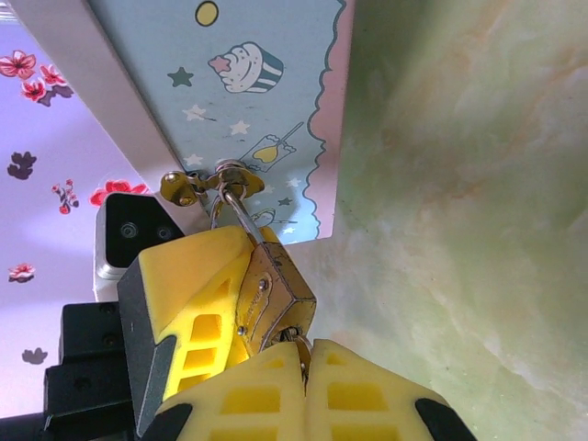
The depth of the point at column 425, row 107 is 131 mm.
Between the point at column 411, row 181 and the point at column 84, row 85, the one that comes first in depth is the point at column 84, row 85.
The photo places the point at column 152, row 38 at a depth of 85 mm.
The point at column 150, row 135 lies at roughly 110 mm from the camera.
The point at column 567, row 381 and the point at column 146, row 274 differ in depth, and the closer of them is the point at column 567, row 381.
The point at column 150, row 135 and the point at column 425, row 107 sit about 96 mm from each other.
